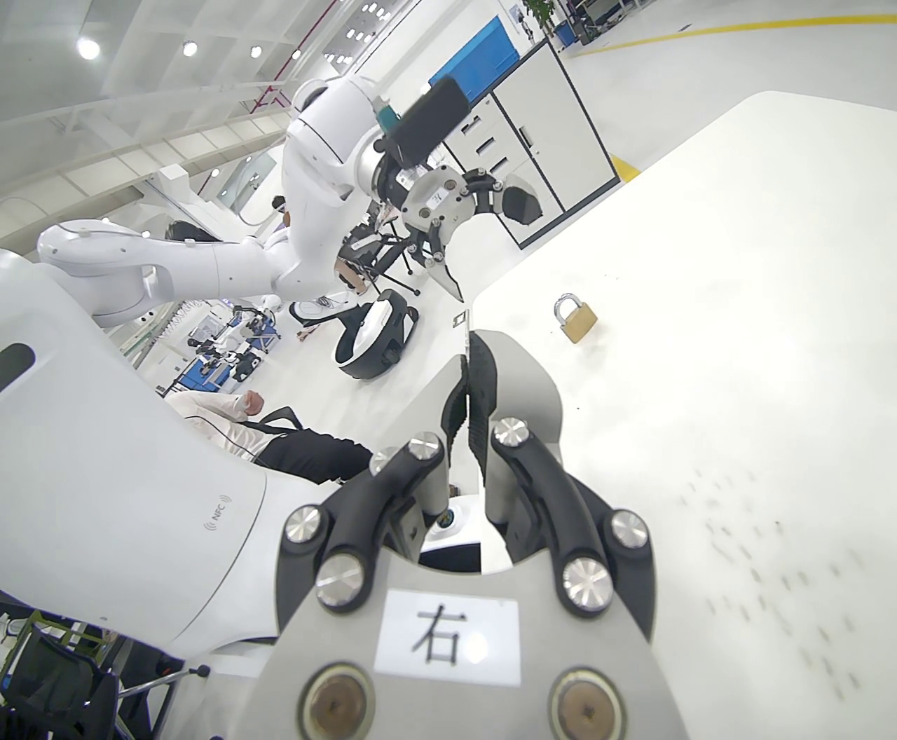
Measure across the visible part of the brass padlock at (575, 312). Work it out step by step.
Actual size ≈ 4.2 cm
Opposite edges: (561, 327), (585, 303)
Size in pixels = √((585 − 561)² + (327 − 303)²) = 34 px
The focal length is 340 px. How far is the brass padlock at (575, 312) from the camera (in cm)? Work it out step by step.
Depth = focal length × actual size ÷ size in pixels = 340 × 4.2 ÷ 34 = 42.0 cm
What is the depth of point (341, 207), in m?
0.418
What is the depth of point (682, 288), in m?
0.361
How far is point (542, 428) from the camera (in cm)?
9.3
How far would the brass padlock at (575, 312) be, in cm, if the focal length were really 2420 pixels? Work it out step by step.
Depth = focal length × actual size ÷ size in pixels = 2420 × 4.2 ÷ 34 = 298.9 cm
